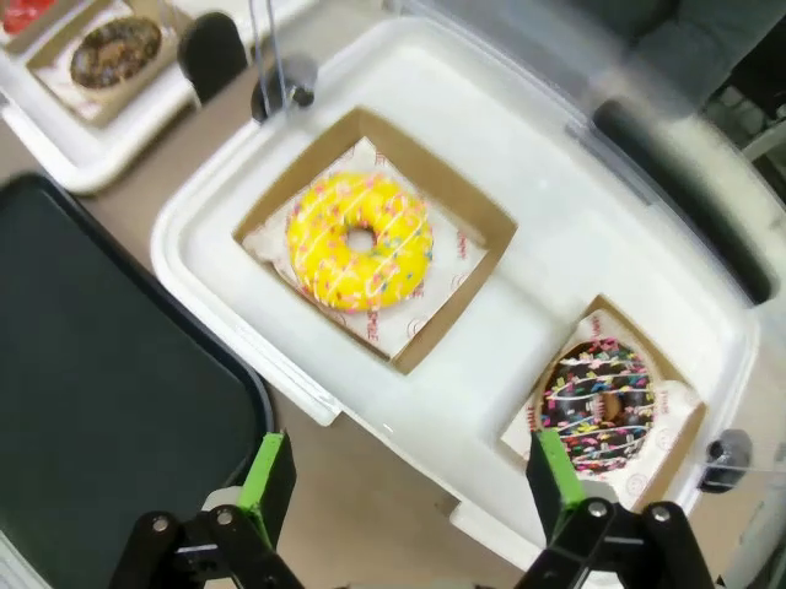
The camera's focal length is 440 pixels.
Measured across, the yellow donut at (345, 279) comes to nine centimetres.
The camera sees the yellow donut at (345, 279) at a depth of twenty-six centimetres.
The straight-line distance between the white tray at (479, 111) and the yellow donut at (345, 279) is twenty centimetres.
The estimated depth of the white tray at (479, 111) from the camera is thirty-four centimetres.
